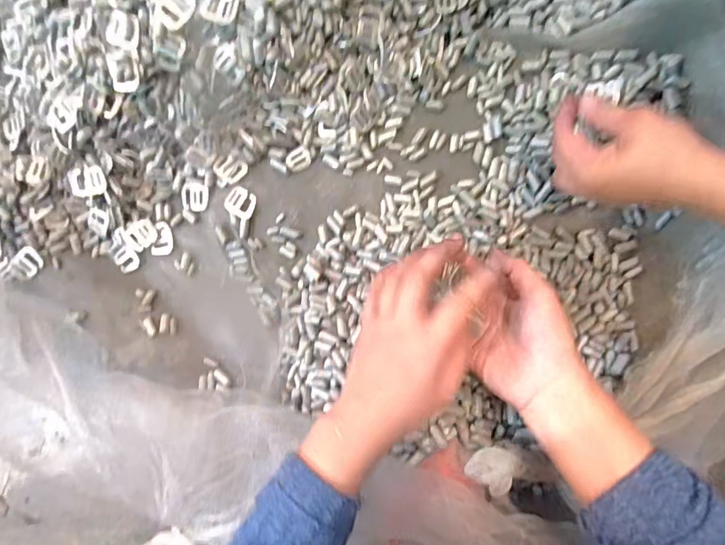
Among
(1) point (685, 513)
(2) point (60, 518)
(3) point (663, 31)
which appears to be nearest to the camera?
(1) point (685, 513)

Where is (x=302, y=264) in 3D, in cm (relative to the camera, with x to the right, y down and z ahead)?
(-6.2, -0.8, 45.3)

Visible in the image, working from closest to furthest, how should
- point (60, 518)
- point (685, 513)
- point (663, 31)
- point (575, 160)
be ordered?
1. point (685, 513)
2. point (575, 160)
3. point (663, 31)
4. point (60, 518)

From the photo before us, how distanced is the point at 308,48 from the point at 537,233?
0.284 m

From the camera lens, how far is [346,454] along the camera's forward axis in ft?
0.927

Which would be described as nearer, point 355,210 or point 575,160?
point 575,160

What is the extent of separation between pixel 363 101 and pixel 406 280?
226 mm

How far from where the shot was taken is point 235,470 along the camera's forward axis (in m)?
0.405

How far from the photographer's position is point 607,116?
33.1 cm

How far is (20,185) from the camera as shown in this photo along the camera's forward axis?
0.462 meters

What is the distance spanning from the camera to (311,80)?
1.385 ft

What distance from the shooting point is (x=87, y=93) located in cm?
41.2

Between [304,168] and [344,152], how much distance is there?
0.049m

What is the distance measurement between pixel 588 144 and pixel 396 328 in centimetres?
20.6

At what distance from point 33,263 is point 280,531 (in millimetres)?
419

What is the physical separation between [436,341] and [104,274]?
0.398 meters

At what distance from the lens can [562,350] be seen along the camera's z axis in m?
0.299

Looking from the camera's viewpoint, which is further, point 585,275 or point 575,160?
point 585,275

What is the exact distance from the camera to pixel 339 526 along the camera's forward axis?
0.918ft

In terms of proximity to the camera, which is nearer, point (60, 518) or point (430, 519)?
point (430, 519)

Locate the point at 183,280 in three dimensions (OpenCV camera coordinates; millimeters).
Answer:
(-197, 9, 479)

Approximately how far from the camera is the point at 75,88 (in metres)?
0.414

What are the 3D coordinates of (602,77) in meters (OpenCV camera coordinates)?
(0.236, -0.192, 0.437)
